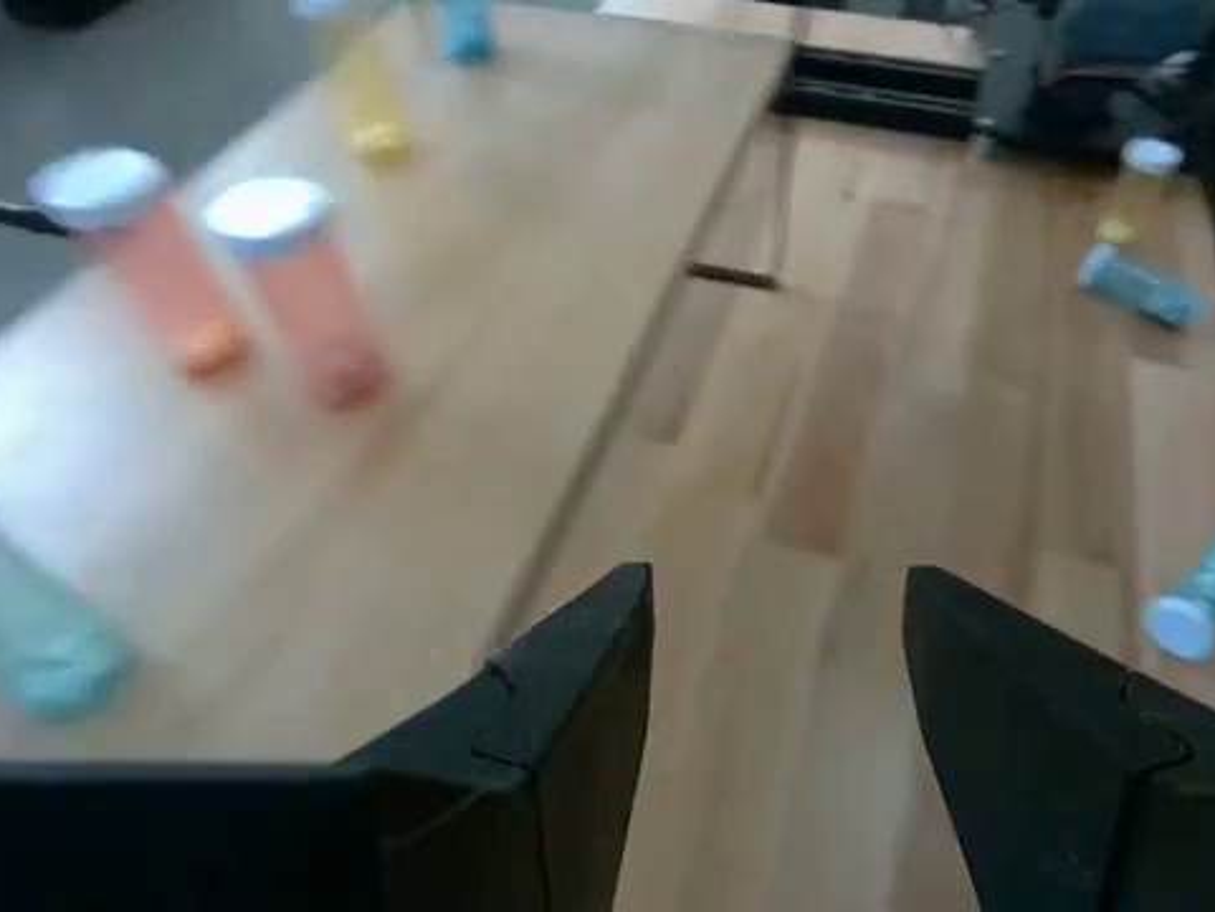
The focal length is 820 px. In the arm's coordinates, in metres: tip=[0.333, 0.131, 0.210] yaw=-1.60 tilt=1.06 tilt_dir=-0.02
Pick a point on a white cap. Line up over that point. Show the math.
White cap: pixel (97, 188)
Going straight down, the gripper lands: below the image
Error right in the image ≈ -0.168 m
Error up in the image ≈ 0.127 m
Image right, in the arm's axes = (cos(yaw), sin(yaw)) = (cos(-1.60), sin(-1.60)) = (-0.029, -1.000)
Image up, in the arm's axes = (-sin(yaw), cos(yaw)) = (1.000, -0.029)
Move = error right · image right + error up · image up = -0.168 · (-0.029, -1.000) + 0.127 · (1.000, -0.029) = (0.132, 0.164) m
Goal = tip + move = (0.333, 0.131) + (0.132, 0.164) = (0.465, 0.295) m
Distance to move = √(0.132² + 0.164²) = 0.211 m
Lined up to begin with (within 0.02 m)? 0.211 ≥ 0.02, so no
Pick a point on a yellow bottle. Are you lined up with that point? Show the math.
Yellow bottle: pixel (378, 112)
Going straight down, the gripper lands: below the image
Error right in the image ≈ -0.142 m
Error up in the image ≈ 0.245 m
Image right, in the arm's axes = (cos(yaw), sin(yaw)) = (cos(-1.60), sin(-1.60)) = (-0.029, -1.000)
Image up, in the arm's axes = (-sin(yaw), cos(yaw)) = (1.000, -0.029)
Move = error right · image right + error up · image up = -0.142 · (-0.029, -1.000) + 0.245 · (1.000, -0.029) = (0.249, 0.135) m
Goal = tip + move = (0.333, 0.131) + (0.249, 0.135) = (0.582, 0.266) m
Distance to move = √(0.249² + 0.135²) = 0.283 m
Lined up (within 0.02 m)? 0.283 ≥ 0.02, so no
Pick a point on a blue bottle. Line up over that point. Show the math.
Blue bottle: pixel (1188, 616)
Going straight down, the gripper lands: below the image
Error right in the image ≈ 0.177 m
Error up in the image ≈ 0.113 m
Image right, in the arm's axes = (cos(yaw), sin(yaw)) = (cos(-1.60), sin(-1.60)) = (-0.029, -1.000)
Image up, in the arm's axes = (-sin(yaw), cos(yaw)) = (1.000, -0.029)
Move = error right · image right + error up · image up = 0.177 · (-0.029, -1.000) + 0.113 · (1.000, -0.029) = (0.108, -0.180) m
Goal = tip + move = (0.333, 0.131) + (0.108, -0.180) = (0.441, -0.049) m
Distance to move = √(0.108² + (-0.180)²) = 0.210 m
Lined up to begin with (within 0.02 m)? 0.210 ≥ 0.02, so no
